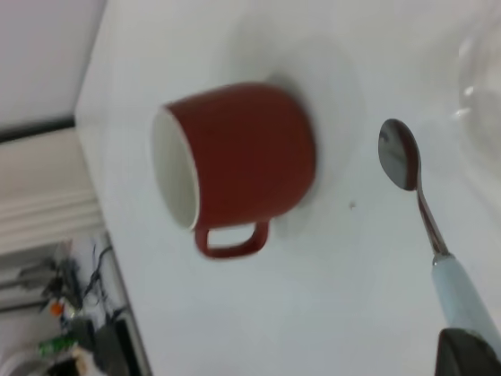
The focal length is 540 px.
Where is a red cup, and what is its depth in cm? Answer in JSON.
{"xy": [234, 145], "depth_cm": 32.4}
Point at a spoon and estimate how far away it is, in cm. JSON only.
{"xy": [464, 310], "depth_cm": 13.2}
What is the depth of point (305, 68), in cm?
35.0
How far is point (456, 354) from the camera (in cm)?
11.0
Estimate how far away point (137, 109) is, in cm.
64.4
